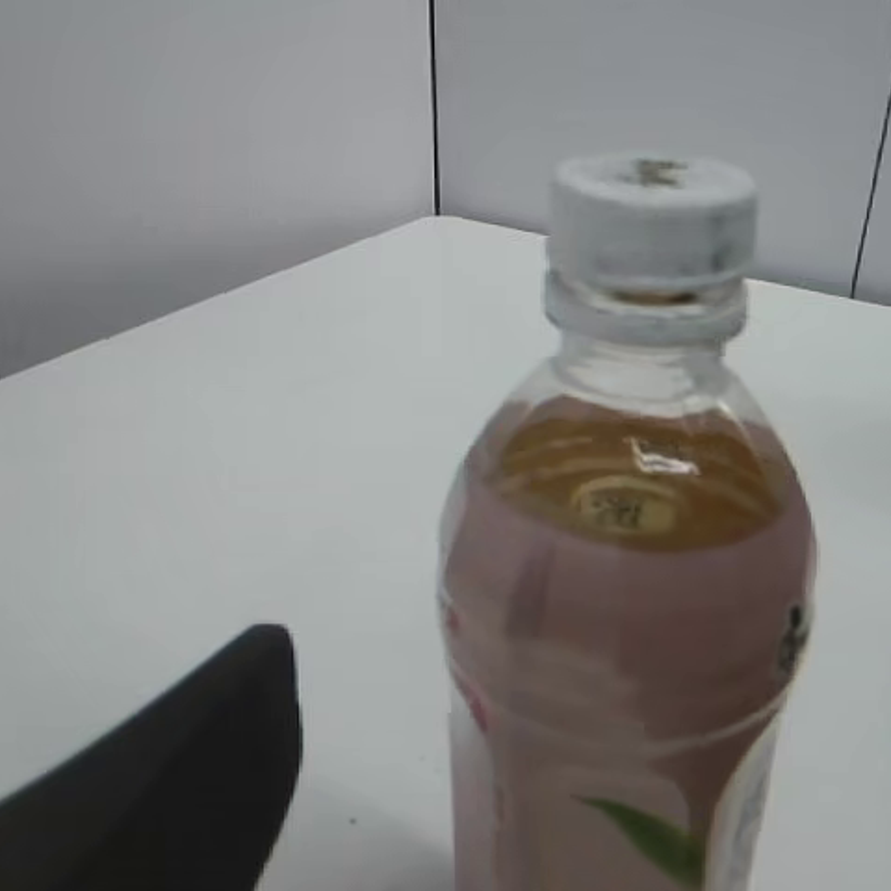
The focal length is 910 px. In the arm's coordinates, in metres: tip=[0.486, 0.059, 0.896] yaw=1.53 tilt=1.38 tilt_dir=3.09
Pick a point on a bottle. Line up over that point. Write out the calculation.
Bottle: pixel (628, 615)
Spot straight below the gripper: (589, 834)
Gap right in the image ≈ 0.004 m
Gap up in the image ≈ 0.009 m
Image right, in the arm's axes = (cos(yaw), sin(yaw)) = (cos(1.53), sin(1.53)) = (0.041, 0.999)
Image up, in the arm's axes = (-sin(yaw), cos(yaw)) = (-0.999, 0.041)
Move = gap right × image right + gap up × image up = 0.004 × (0.041, 0.999) + 0.009 × (-0.999, 0.041) = (-0.009, 0.004) m
Goal = tip + move = (0.486, 0.059) + (-0.009, 0.004) = (0.477, 0.063) m
Length of the move = √((-0.009)² + 0.004²) = 0.010 m
Lined up already (within 0.02 m)? 0.010 < 0.02, so yes
